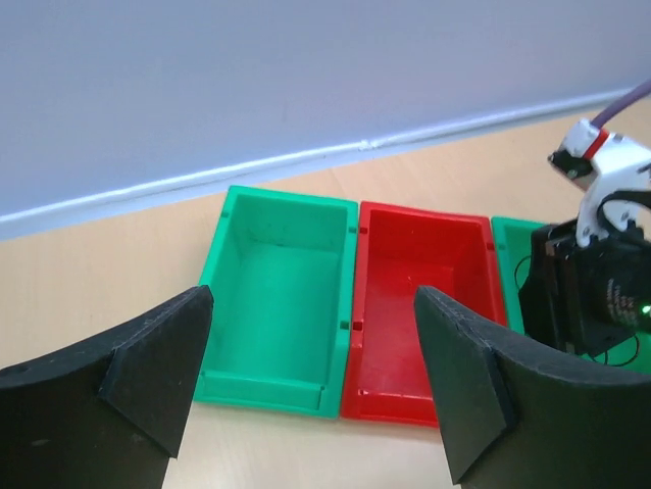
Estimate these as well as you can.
[INFO] distance from camera to the surface at 224,386: 299 mm.
[INFO] the surface at 448,101 compared to the surface at 185,133, nearer: The surface at 185,133.
[INFO] camera depth of the surface at 128,212: 447 mm.
